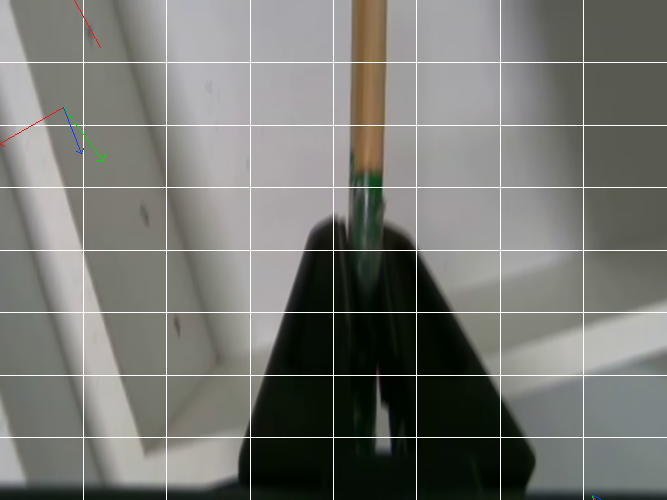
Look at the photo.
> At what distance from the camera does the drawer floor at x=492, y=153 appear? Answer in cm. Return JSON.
{"result_cm": 30.6}
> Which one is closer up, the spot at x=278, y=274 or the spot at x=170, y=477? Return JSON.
{"result": "spot at x=170, y=477"}
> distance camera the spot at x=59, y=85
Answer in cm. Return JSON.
{"result_cm": 18.4}
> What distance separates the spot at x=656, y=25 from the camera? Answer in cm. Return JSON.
{"result_cm": 30.9}
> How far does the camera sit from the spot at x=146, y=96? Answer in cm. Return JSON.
{"result_cm": 30.1}
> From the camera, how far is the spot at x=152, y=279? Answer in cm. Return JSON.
{"result_cm": 22.8}
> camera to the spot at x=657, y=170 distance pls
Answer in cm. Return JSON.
{"result_cm": 31.0}
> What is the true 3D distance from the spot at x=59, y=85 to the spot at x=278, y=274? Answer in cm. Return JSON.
{"result_cm": 16.5}
